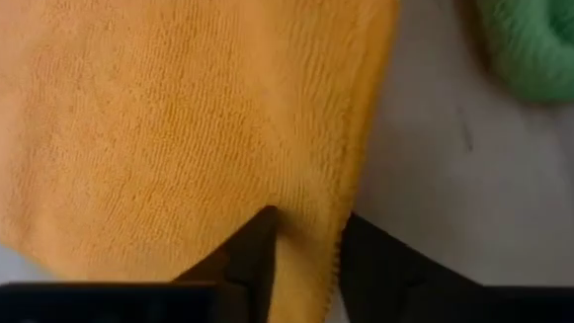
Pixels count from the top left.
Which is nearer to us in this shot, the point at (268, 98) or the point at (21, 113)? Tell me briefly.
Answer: The point at (268, 98) is the nearer one.
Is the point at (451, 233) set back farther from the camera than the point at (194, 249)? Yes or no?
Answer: no
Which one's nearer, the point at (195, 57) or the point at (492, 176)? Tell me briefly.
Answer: The point at (492, 176) is nearer.
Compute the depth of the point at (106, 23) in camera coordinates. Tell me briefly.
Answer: 13.7 centimeters, roughly.
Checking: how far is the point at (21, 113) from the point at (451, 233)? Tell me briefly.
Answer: Around 19.5 centimeters.
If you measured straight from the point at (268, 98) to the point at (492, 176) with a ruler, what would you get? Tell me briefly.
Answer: 7.5 centimeters or so.
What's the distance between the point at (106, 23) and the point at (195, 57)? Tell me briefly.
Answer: It comes to 4.9 centimeters.
